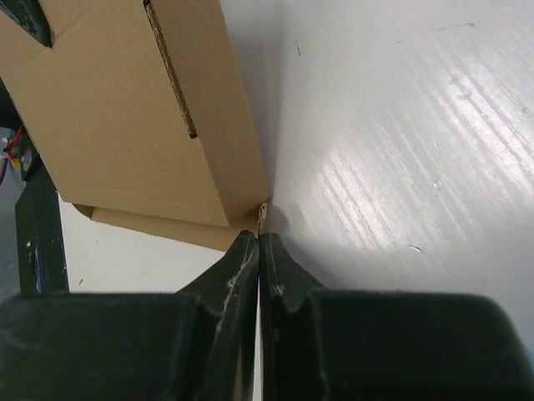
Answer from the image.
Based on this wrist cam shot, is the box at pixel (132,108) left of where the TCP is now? Yes.
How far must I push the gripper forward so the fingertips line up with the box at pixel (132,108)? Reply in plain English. I'd say 4.9 centimeters.
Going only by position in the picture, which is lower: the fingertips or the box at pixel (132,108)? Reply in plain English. The fingertips are lower in the picture.
